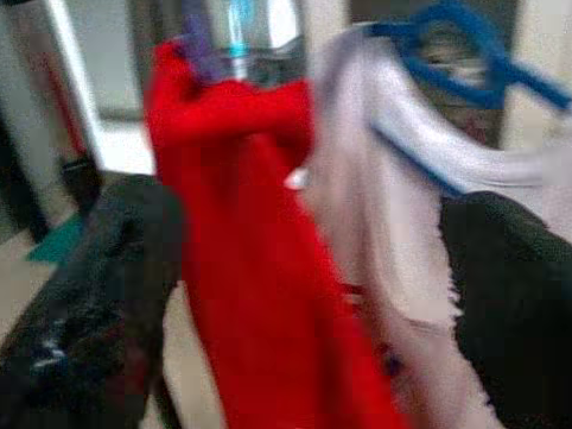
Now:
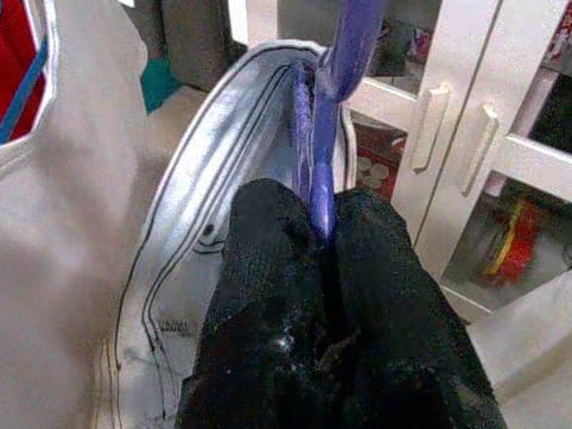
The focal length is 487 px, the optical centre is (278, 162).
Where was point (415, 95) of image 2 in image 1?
hidden
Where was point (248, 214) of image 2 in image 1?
on the gripper
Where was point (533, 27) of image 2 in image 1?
out of view
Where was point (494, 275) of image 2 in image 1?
out of view
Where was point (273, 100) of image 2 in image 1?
out of view
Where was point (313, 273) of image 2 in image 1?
on the gripper
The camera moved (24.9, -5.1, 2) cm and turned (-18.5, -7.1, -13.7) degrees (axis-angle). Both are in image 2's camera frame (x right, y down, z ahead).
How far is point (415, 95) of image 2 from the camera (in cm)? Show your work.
Match in image 1: hidden, so can't triangulate
Estimated depth: about 68.7 cm
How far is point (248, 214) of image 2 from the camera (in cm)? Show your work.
Match in image 1: it moves with the camera, so can't triangulate
Estimated depth: about 7.9 cm
